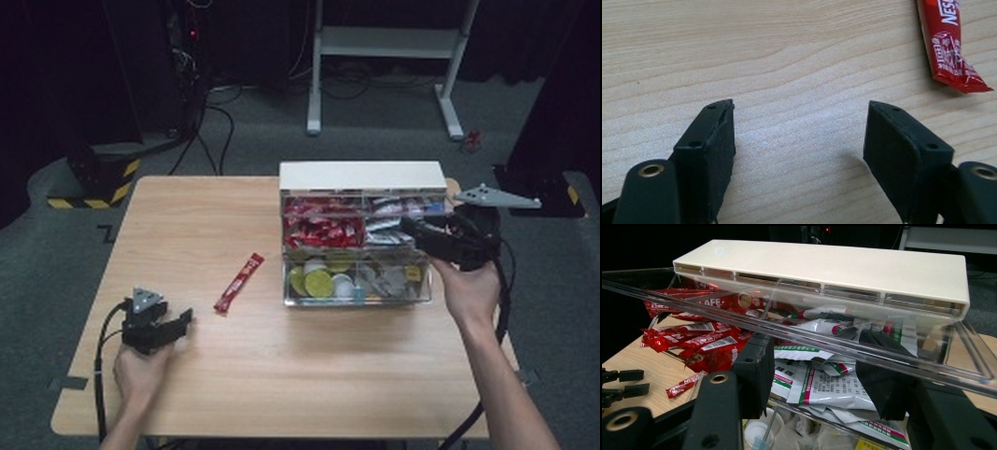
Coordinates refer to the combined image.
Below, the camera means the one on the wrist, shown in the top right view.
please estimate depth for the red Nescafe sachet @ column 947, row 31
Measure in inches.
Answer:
5.5 inches
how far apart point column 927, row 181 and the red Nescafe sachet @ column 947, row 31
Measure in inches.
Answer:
3.9 inches
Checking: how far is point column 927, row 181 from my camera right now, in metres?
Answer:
0.070 metres
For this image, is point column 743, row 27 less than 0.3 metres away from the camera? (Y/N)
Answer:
Y
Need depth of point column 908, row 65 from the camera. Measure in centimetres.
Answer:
14.5 centimetres
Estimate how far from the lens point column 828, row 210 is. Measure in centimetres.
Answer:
10.2 centimetres
